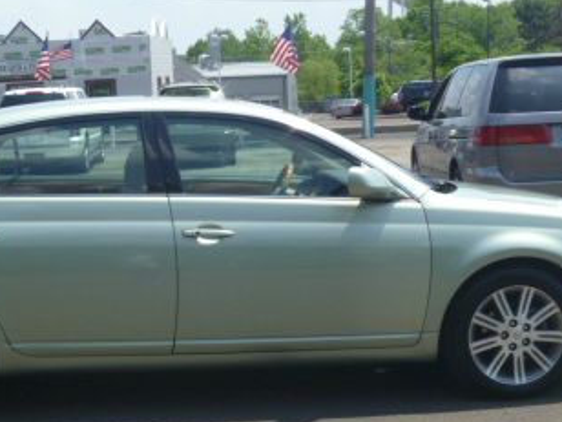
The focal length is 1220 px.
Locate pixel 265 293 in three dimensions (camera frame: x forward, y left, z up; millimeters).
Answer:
(6088, 77, -408)

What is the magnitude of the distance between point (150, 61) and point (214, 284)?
60132mm

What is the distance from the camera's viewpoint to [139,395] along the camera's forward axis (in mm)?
6561

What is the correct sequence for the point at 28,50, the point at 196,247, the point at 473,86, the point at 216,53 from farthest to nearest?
1. the point at 28,50
2. the point at 216,53
3. the point at 473,86
4. the point at 196,247

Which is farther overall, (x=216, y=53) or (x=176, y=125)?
(x=216, y=53)

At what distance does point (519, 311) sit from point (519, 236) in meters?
0.39

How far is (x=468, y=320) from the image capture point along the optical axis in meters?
6.31

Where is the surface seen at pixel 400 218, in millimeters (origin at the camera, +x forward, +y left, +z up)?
(6253, -598, -39)

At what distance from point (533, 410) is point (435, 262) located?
0.89 metres

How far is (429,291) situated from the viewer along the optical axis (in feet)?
20.4

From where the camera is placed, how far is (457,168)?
11942 millimetres

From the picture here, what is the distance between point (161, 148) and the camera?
6.22m

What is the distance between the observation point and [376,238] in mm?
6192

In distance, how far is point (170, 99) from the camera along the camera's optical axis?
21.2ft

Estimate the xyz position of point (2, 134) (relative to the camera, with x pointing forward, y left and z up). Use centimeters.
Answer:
(619, 142, 39)

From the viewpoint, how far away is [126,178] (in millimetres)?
6186

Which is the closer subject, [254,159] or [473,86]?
[254,159]

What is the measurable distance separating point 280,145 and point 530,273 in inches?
56.3

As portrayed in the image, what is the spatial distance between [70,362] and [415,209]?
6.27 ft

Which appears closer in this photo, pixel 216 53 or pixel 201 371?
pixel 201 371

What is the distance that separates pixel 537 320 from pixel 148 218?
2.06m

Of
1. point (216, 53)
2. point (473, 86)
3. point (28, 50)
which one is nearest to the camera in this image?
point (473, 86)

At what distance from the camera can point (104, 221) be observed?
6.03 m
